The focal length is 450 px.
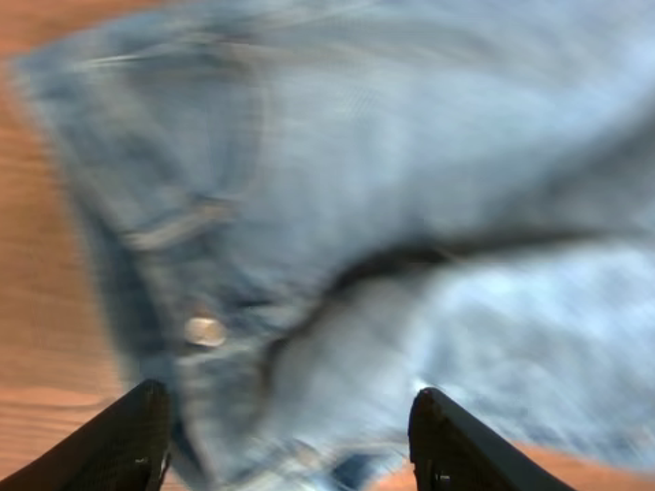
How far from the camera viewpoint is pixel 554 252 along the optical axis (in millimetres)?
301

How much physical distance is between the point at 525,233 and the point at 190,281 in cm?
21.5

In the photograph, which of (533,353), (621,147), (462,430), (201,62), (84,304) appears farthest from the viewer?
(533,353)

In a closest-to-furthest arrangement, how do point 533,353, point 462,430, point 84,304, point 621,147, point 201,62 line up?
point 462,430 < point 201,62 < point 84,304 < point 621,147 < point 533,353

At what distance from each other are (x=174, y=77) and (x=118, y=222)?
0.294 feet

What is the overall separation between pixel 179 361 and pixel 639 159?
0.319 m

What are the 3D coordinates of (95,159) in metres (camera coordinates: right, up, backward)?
(-0.132, 0.049, -0.242)

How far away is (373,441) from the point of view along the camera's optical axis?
303 mm

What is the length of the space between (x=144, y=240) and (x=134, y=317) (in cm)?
5.2

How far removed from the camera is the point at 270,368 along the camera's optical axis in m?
0.287

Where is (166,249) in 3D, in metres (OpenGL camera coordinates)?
(-0.098, -0.003, -0.263)

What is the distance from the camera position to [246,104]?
24.7 centimetres

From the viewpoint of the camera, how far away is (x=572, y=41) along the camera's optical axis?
265 mm

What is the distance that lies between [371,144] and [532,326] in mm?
170

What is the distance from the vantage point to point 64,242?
0.828 ft

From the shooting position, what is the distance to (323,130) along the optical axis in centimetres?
25.7

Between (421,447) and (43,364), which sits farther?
(43,364)

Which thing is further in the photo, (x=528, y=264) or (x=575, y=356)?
(x=575, y=356)

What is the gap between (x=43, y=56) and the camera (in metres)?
0.224

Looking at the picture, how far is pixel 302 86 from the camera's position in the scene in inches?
9.80

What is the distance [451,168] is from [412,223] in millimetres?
40

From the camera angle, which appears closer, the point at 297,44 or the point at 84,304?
the point at 297,44

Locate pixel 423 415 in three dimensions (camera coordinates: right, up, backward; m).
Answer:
(0.019, -0.034, -0.090)
